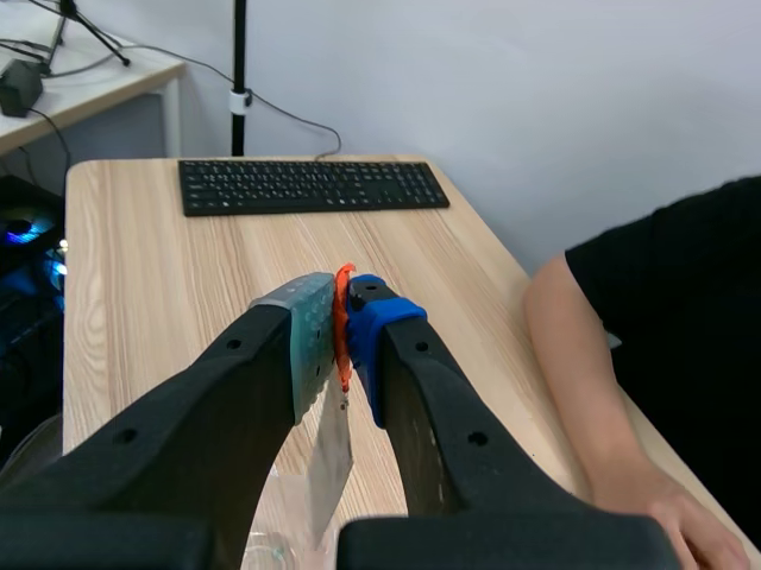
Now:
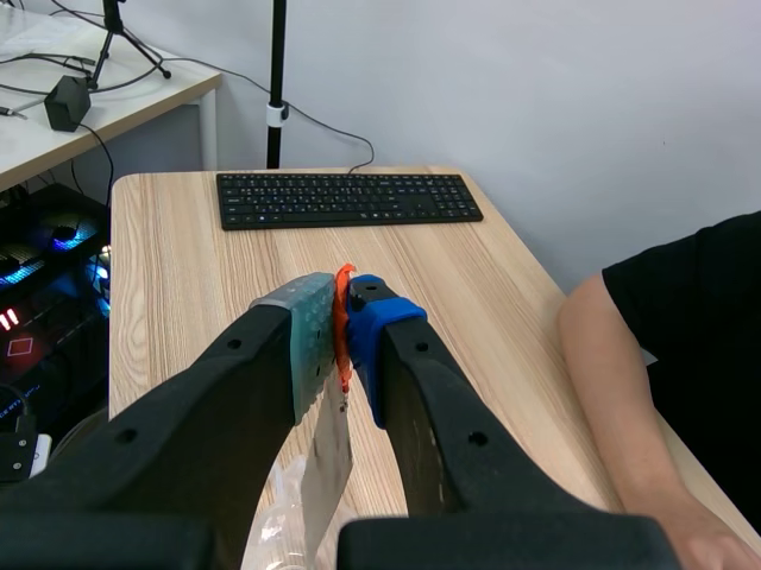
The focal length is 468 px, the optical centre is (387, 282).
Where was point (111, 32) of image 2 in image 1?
[65, 18]
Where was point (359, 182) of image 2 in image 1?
[325, 169]
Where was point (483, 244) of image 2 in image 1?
[449, 229]
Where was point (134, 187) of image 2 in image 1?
[92, 173]
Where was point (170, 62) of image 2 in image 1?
[129, 49]
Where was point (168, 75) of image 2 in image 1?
[127, 62]
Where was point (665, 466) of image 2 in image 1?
[626, 435]
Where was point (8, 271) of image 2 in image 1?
out of view
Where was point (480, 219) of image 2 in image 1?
[447, 205]
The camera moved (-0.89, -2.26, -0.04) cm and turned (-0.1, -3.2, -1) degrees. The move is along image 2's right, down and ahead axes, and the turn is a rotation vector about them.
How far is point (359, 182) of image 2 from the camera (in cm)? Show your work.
Match in image 1: (325, 169)
Lens distortion: small
Without the rotation = (325, 169) rotated by (0.1, 3.2, 1) degrees = (353, 168)
Shift in y = 168 - 182 = -14 px
Pixels from centre = 168 - 282 = -114 px
Depth = (focal length * move down - pixels from centre * move ahead) / shift = (468 * (-2.26) - (-114) * (-0.04)) / (-14) = (-1057.68 - 4.56) / (-14) = -1062.24 / (-14) = 75.9 cm
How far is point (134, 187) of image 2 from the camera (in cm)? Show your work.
Match in image 1: (92, 173)
Lens distortion: small
Without the rotation = (92, 173) rotated by (0.1, 3.2, 1) degrees = (129, 171)
Shift in y = 171 - 187 = -16 px
Pixels from centre = 171 - 282 = -111 px
Depth = (focal length * move down - pixels from centre * move ahead) / shift = (468 * (-2.26) - (-111) * (-0.04)) / (-16) = (-1057.68 - 4.44) / (-16) = -1062.12 / (-16) = 66.4 cm
